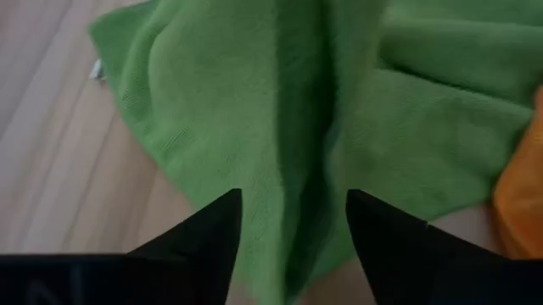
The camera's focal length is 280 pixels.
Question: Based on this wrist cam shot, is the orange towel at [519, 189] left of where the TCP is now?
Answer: No.

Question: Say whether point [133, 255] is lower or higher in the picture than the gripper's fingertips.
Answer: Lower.

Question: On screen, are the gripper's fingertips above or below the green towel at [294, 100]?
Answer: Below.

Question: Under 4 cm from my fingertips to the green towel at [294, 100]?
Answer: No.

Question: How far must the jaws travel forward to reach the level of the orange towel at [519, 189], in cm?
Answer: 4.4

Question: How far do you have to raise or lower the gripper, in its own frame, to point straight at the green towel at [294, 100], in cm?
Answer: up: 3.1

